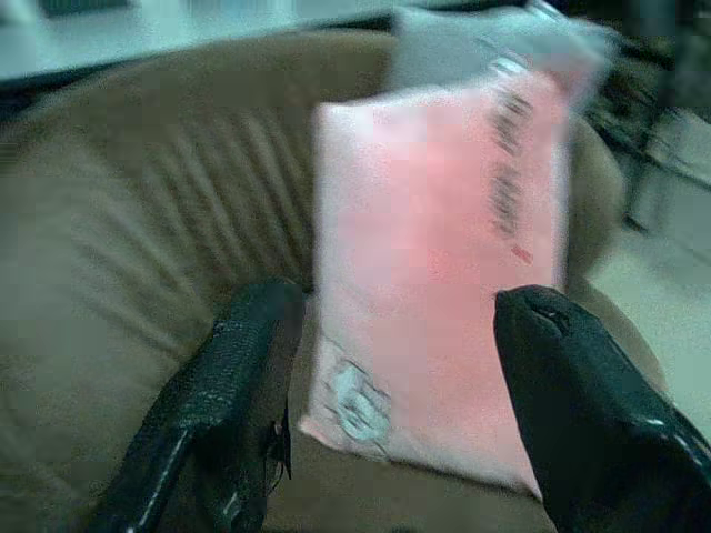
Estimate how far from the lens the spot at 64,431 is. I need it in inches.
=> That's 16.2 in.
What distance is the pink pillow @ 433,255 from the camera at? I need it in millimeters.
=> That's 424 mm.
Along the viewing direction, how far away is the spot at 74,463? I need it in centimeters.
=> The spot at 74,463 sits about 41.6 cm away.
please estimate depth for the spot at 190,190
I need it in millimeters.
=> Looks like 589 mm.
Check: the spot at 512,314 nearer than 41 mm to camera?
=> Nope
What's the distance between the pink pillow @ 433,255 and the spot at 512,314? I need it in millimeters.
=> Somewhere around 336 mm.
